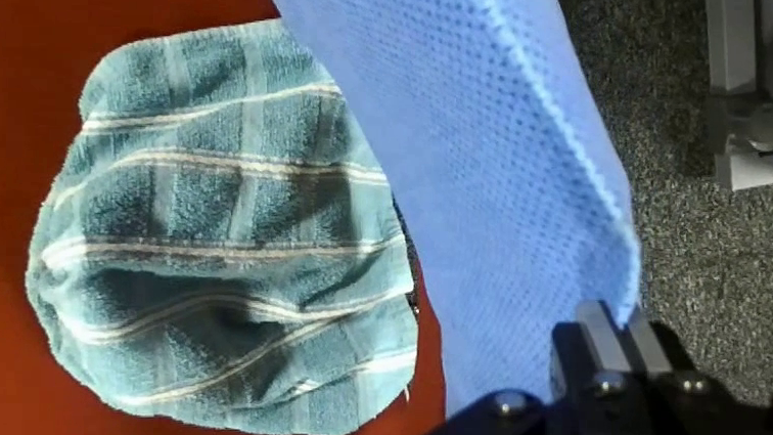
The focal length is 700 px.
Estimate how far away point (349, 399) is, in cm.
54.9
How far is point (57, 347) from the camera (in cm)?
49.3
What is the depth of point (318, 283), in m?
0.509
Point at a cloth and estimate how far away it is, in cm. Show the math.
Position in the image: (219, 275)
Opposite edges: (184, 35), (240, 429)
Apparent span = sqrt((240 - 184)^2 + (429 - 35)^2) = 398 px
Physical span: about 28.2 cm
Depth = focal length * physical span / apparent span = 700 * 28.2 / 398 = 49.6 cm
